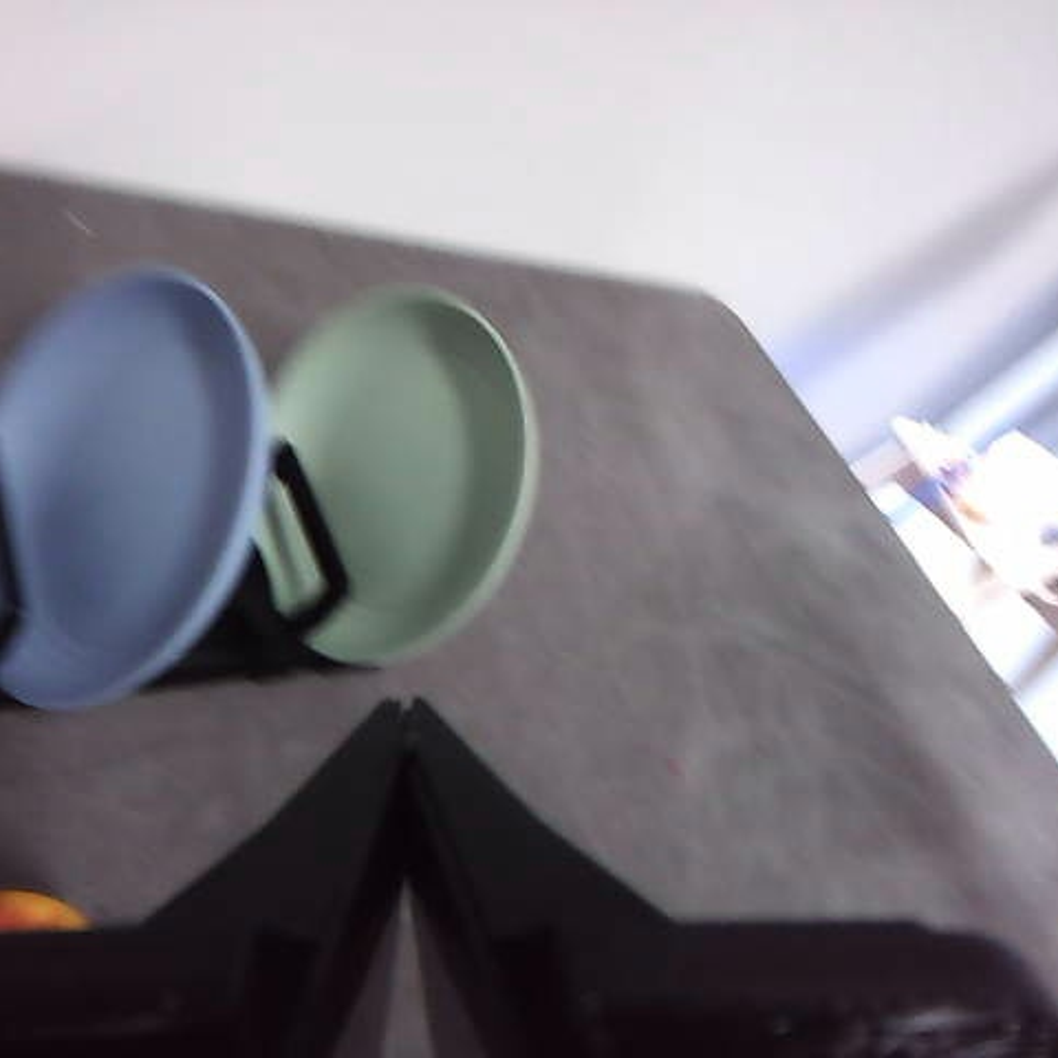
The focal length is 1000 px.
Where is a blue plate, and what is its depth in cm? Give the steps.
Pixel: (111, 488)
Edges: (45, 709), (179, 275)
Apparent size = √((179 - 45)² + (709 - 275)²) = 454 px
Real size ≈ 19.7 cm
Depth = focal length · real size / apparent size = 1000 · 19.7 / 454 = 43.4 cm
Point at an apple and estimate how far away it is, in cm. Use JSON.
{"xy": [7, 909], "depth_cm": 37.2}
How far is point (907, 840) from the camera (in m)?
0.70
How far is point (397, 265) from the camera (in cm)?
85.8
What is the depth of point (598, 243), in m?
1.00
